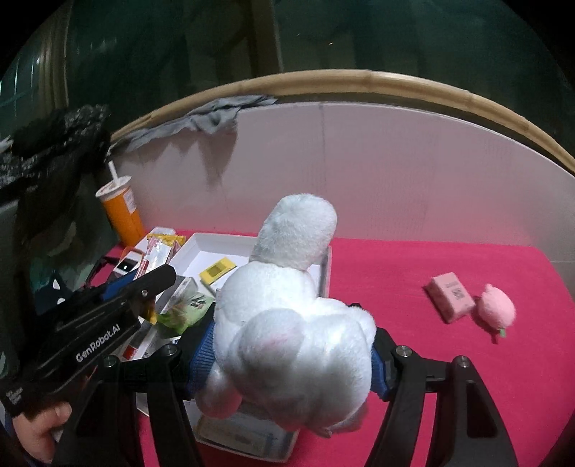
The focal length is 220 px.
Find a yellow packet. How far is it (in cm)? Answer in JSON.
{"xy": [217, 269], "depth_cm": 33.7}
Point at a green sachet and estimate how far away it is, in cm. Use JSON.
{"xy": [184, 310], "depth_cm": 26.6}
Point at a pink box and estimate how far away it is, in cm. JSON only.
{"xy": [451, 296], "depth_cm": 24.1}
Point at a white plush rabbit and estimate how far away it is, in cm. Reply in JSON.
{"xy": [291, 316], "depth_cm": 7.5}
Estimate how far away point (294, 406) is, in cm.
6.9
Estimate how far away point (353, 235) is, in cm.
41.4
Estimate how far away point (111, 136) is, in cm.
37.7
